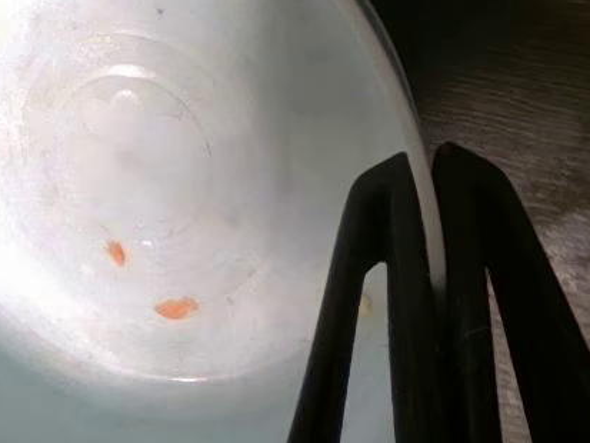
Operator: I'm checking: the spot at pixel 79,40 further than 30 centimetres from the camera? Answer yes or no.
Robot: No.
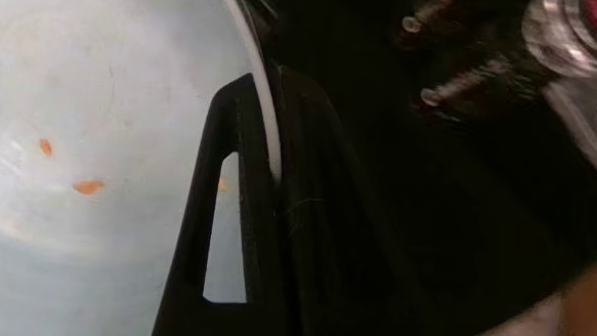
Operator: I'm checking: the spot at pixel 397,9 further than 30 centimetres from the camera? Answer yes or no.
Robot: Yes.
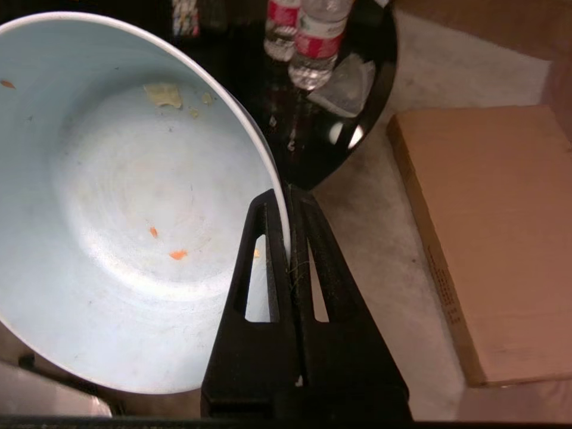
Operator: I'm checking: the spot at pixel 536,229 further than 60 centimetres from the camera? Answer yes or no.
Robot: Yes.
